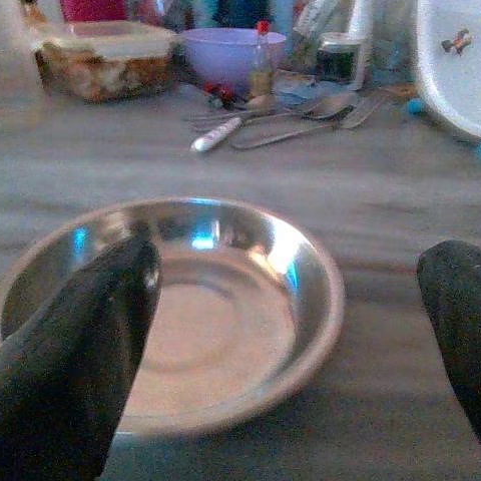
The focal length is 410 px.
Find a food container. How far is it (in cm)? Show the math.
Pixel: (101, 60)
Endpoints: (46, 63), (170, 59)
Span in the image = sqrt((170 - 46)**2 + (63 - 59)**2) = 124 px
Actual span ~ 13.0 cm
Distance = focal length * actual span / span in the image = 410 * 13.0 / 124 = 43.0 cm
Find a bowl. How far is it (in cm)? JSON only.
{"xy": [248, 320], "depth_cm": 18.7}
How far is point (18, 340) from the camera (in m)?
0.061
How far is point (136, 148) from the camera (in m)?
0.362
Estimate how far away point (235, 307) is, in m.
0.193
